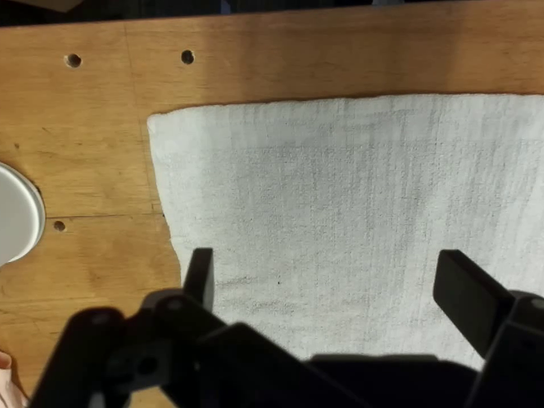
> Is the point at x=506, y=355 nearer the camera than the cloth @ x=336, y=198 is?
Yep
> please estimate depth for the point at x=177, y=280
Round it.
0.35 m
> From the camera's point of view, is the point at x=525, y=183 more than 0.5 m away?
Nope
